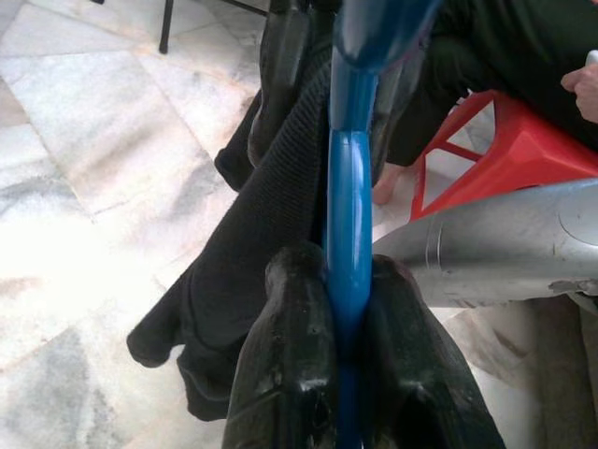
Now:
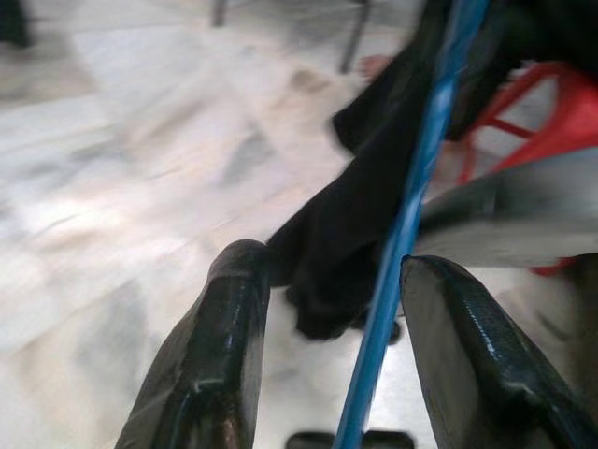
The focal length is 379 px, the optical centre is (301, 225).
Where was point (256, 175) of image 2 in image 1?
[208, 206]
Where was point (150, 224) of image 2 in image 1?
[92, 263]
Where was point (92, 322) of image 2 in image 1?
[24, 379]
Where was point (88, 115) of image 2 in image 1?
[20, 147]
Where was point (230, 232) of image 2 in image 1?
[178, 269]
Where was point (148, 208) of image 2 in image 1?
[89, 246]
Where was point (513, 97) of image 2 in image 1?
[459, 122]
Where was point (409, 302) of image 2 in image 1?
on the gripper
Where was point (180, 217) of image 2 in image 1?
[126, 254]
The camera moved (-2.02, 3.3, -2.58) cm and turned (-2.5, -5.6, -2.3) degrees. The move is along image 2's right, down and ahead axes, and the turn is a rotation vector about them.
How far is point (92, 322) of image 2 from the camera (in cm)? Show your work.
Match in image 1: (24, 379)
Lens distortion: small
With the camera's turn undone = (24, 379) rotated by (2.5, 5.6, 2.3) degrees = (76, 342)
Shift in y = 342 − 322 = 20 px
Pixels from centre = 342 − 225 = 117 px
Depth = (focal length × move down − pixels from centre × move ahead) ÷ shift = (379 × 3.3 − 117 × (-2.58)) ÷ 20 = (1250.7 − (-301.86)) ÷ 20 = 1552.56 ÷ 20 = 77.6 cm
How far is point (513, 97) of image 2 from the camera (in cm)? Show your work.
Match in image 1: (459, 122)
Lens distortion: small
With the camera's turn undone = (459, 122) rotated by (2.5, 5.6, 2.3) degrees = (512, 106)
Shift in y = 106 − 97 = 9 px, too small to triangulate
Depth ≈ 92.9 cm
